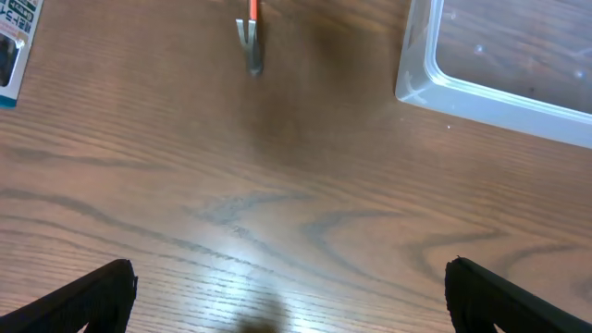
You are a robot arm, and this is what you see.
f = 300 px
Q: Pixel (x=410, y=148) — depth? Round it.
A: 32 centimetres
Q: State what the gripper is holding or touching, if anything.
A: The gripper isn't holding anything; its two dark fingers are apart with nothing between them but the wooden surface in view.
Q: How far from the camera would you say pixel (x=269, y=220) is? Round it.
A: 31 centimetres
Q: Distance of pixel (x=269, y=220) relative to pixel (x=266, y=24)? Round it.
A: 21 centimetres
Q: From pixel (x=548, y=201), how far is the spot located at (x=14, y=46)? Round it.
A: 57 centimetres
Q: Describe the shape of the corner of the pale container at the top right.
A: The container's corner is rounded.
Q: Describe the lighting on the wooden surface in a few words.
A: Uneven, with a bright glare near the bottom
